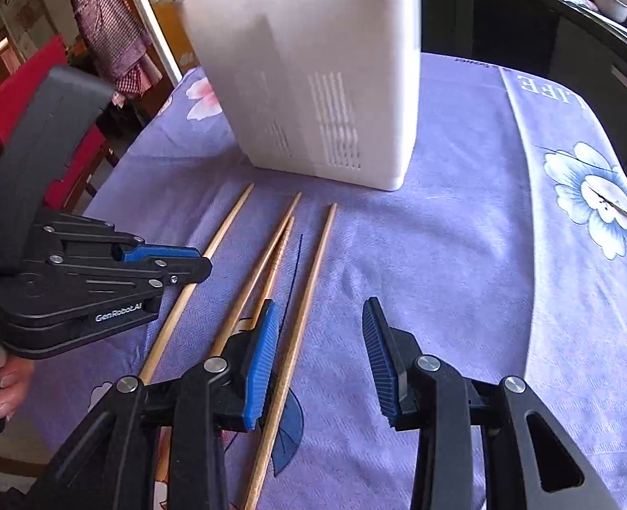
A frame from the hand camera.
Q: Depth reading at the spot at (262, 188)?
A: From the lens, the spot at (262, 188) is about 23.3 cm away.
Q: How far does the camera sit from the spot at (170, 179)?
A: The camera sees the spot at (170, 179) at a depth of 26.6 cm.
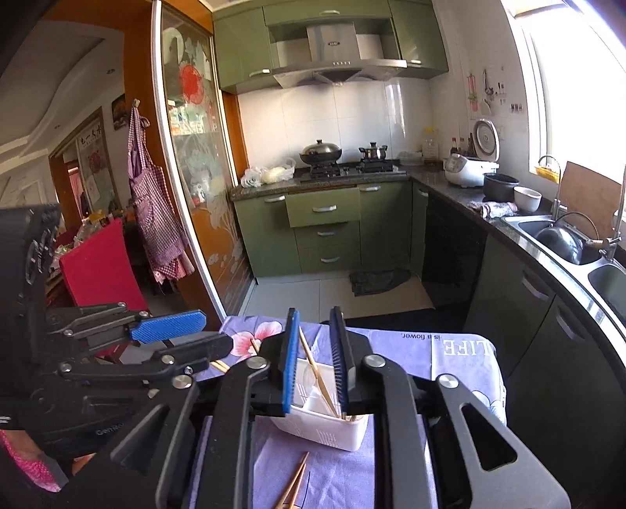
Q: Depth reading at the spot at (376, 106)?
A: From the lens, the spot at (376, 106) is about 173.7 cm away.
Q: How far does the camera sit from the spot at (255, 66)?
A: The camera sees the spot at (255, 66) at a depth of 129.6 cm.
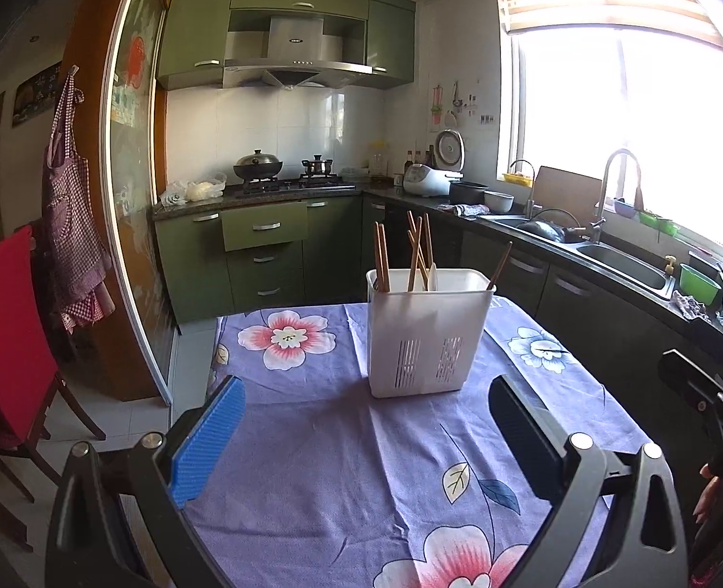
Q: Depth reading at the spot at (448, 149)?
A: From the lens, the spot at (448, 149) is about 156.9 cm away.
Q: How far does the camera sit from the spot at (164, 373)?
A: The camera sees the spot at (164, 373) at a depth of 116.6 cm.
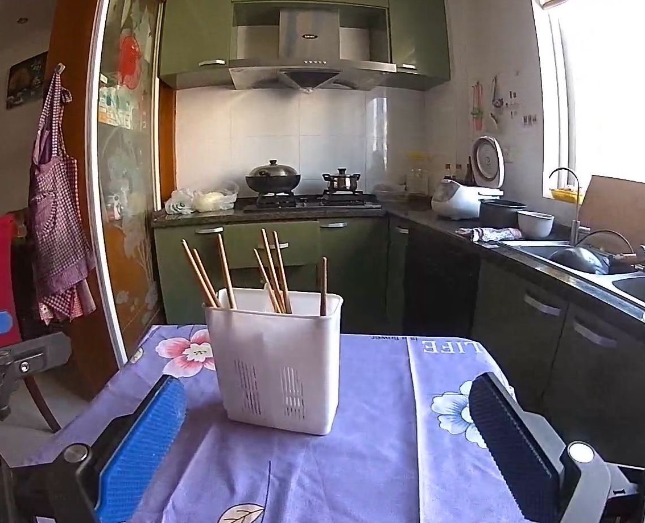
Q: Depth reading at the spot at (469, 10)?
A: From the lens, the spot at (469, 10) is about 161.0 cm away.
Q: How far does the camera sit from the spot at (390, 322)?
A: The camera sees the spot at (390, 322) at a depth of 195.9 cm.
